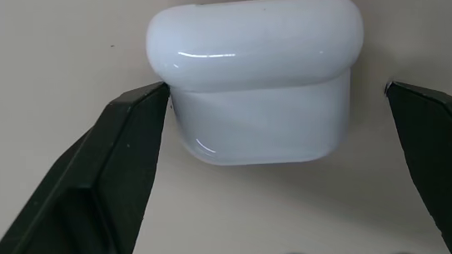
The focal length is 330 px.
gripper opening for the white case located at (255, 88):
4.7 cm
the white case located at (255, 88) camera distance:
8.3 cm
